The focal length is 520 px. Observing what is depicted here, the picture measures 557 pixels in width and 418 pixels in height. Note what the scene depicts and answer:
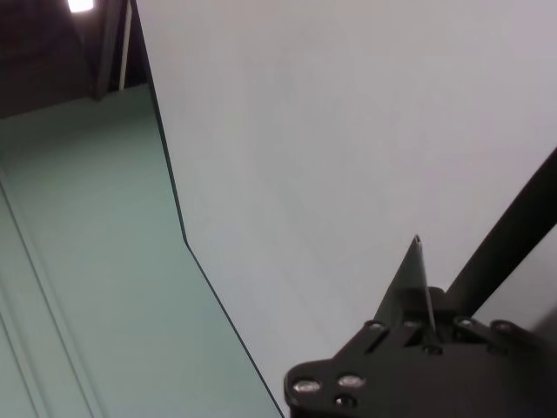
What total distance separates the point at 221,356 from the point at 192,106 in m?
0.913

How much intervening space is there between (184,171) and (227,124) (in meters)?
0.258

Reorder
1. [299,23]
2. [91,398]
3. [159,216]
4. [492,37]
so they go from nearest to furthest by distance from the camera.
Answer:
[492,37] < [299,23] < [91,398] < [159,216]

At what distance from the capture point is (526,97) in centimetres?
15.2

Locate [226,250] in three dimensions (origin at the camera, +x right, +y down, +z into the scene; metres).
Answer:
(-0.070, 0.040, 0.613)

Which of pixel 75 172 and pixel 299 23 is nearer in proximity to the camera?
pixel 299 23

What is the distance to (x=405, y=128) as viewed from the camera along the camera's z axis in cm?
21.0

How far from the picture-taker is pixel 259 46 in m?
0.309

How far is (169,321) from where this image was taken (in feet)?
4.412

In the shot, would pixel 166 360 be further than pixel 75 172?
No

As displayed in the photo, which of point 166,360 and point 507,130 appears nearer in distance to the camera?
point 507,130

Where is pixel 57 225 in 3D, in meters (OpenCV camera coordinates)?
(-0.650, 0.028, 1.508)

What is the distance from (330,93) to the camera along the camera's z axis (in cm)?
25.3

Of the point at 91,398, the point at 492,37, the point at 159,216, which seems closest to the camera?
the point at 492,37

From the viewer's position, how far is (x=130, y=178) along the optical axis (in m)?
1.651

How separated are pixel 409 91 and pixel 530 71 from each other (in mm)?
56

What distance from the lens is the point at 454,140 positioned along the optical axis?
186mm

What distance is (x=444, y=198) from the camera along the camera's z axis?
0.665ft

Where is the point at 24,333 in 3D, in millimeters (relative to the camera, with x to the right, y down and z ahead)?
(-636, 284, 1292)

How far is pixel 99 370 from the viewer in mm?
1246

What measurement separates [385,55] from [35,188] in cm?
159.8

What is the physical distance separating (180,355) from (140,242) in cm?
37.2

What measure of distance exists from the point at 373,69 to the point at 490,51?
6.3 cm
